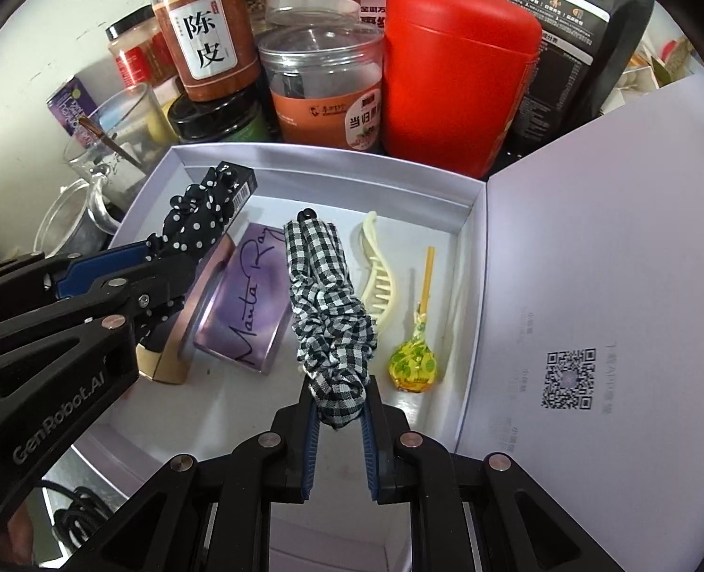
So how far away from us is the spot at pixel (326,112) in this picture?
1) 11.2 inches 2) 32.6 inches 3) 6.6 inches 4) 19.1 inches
3
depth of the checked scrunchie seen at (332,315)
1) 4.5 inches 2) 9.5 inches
1
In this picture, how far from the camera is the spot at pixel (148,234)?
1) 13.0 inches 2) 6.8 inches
2
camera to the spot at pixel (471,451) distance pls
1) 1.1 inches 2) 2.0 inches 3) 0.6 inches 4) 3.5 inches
4
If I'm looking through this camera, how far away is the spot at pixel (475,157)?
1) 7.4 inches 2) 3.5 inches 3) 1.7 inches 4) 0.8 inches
1
